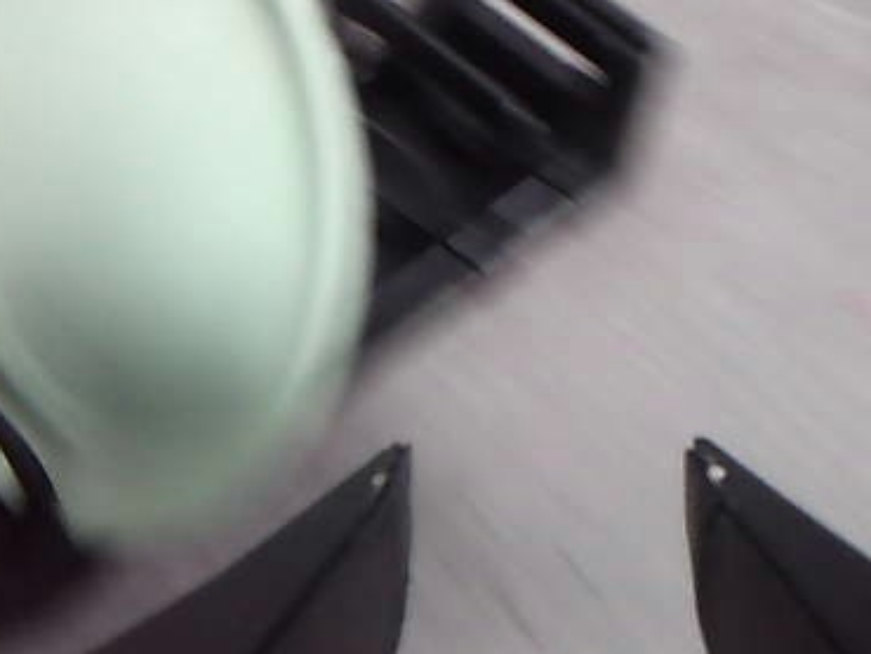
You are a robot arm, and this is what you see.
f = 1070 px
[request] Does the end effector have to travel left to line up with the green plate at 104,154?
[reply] yes
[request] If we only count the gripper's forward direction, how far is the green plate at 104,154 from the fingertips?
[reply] about 17.4 centimeters
